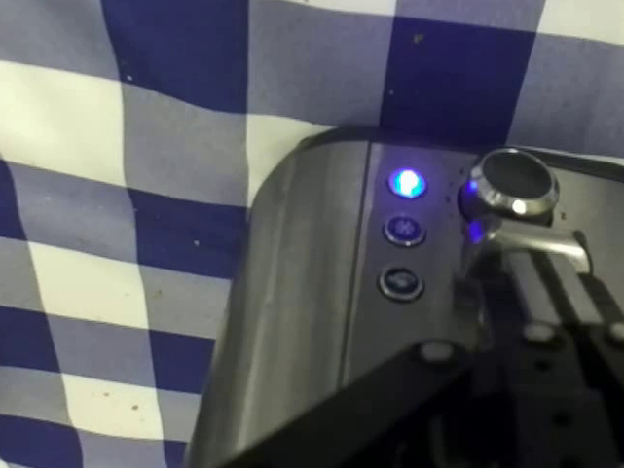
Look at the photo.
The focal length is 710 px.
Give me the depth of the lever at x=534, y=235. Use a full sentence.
The range from the camera to the lever at x=534, y=235 is 175 mm.
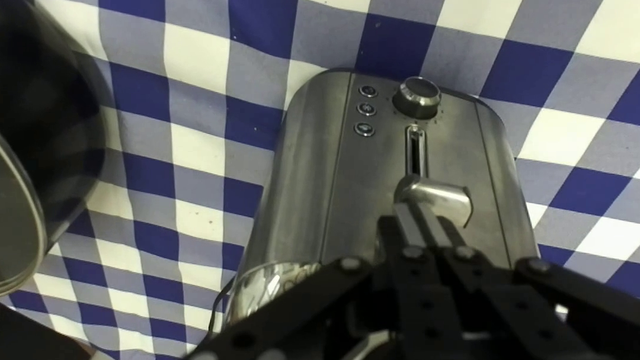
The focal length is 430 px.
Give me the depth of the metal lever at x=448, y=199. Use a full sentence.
The range from the camera to the metal lever at x=448, y=199 is 169 mm.
